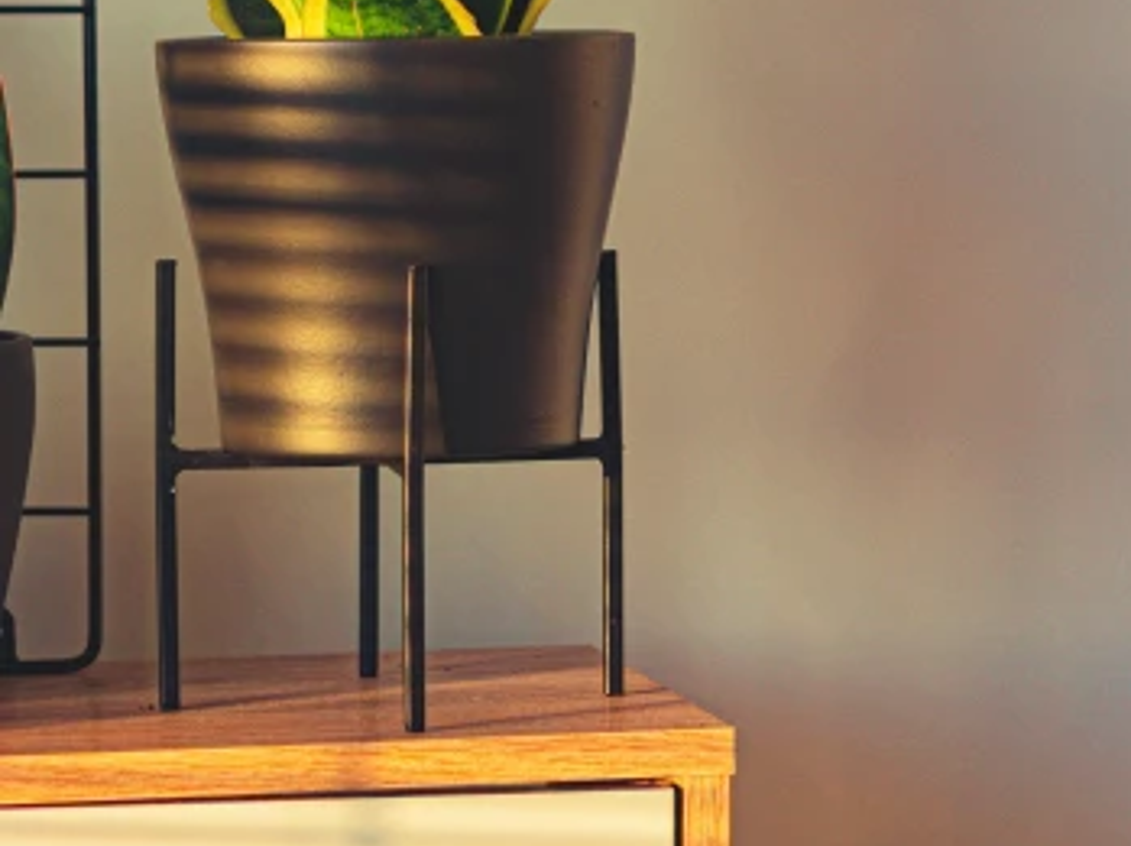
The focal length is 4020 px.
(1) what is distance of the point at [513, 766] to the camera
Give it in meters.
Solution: 1.525 m or so.
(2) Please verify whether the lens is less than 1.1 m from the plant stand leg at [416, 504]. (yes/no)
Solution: No.
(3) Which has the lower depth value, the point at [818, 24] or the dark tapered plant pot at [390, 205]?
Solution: It looks like the dark tapered plant pot at [390, 205] is nearer.
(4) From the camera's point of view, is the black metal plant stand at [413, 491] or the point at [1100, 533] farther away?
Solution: I think the point at [1100, 533].
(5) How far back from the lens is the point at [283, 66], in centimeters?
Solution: About 154.4 cm.
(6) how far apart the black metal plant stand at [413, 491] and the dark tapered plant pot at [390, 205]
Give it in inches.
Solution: approx 4.3 in
